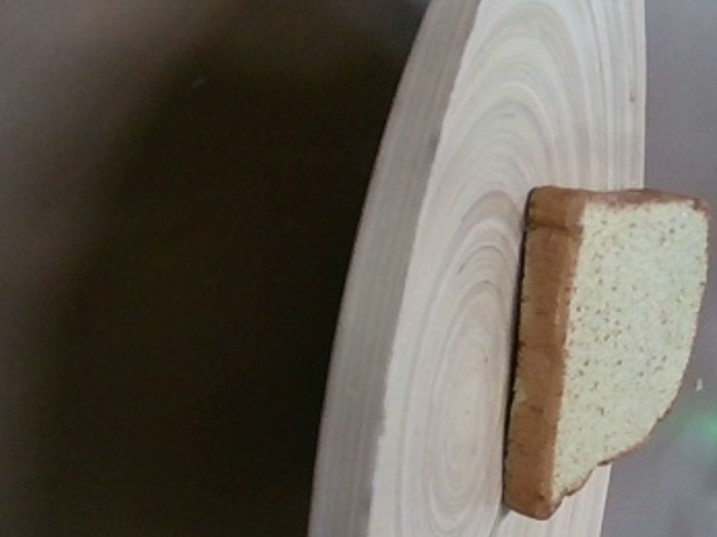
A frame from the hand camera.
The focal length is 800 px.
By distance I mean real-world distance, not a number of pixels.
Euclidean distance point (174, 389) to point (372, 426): 8.8 cm
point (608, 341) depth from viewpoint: 26.0 cm
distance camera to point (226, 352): 19.6 cm
